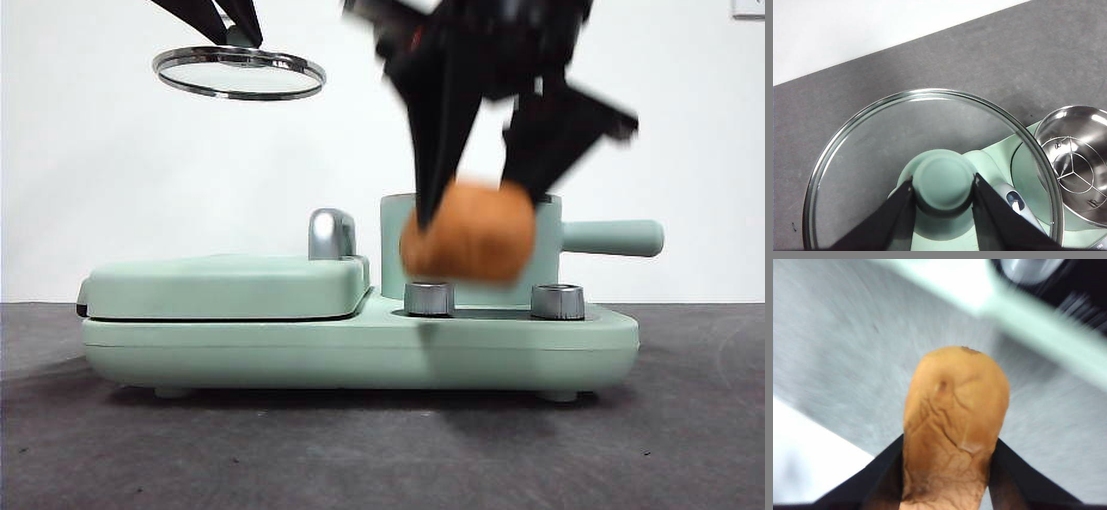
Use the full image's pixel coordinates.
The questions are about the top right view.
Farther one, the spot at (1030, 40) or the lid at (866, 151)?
spot at (1030, 40)
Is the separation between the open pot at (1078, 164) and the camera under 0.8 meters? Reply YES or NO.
YES
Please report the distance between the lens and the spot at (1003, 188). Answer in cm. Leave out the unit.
29.7
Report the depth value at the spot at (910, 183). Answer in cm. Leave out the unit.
10.9
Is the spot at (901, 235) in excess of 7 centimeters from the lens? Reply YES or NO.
YES
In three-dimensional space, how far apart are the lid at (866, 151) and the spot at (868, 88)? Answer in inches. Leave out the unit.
5.5
